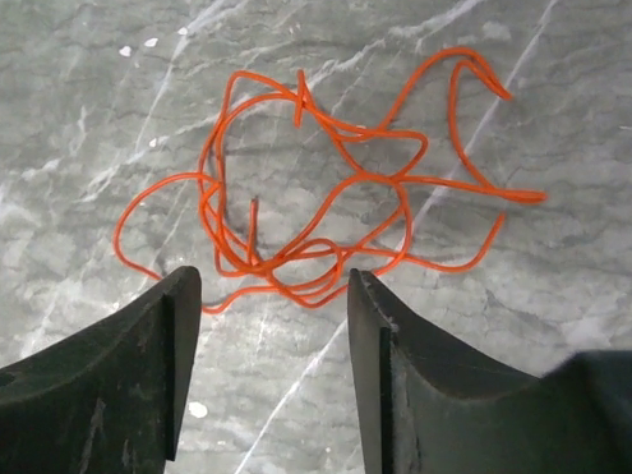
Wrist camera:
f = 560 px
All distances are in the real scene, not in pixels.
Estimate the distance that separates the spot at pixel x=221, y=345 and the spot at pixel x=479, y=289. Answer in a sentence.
In the real scene, the spot at pixel x=221, y=345 and the spot at pixel x=479, y=289 are separated by 0.101 m, point to point.

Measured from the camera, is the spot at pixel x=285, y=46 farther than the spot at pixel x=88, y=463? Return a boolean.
true

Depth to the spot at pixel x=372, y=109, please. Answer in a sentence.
The spot at pixel x=372, y=109 has a depth from the camera of 0.192 m.

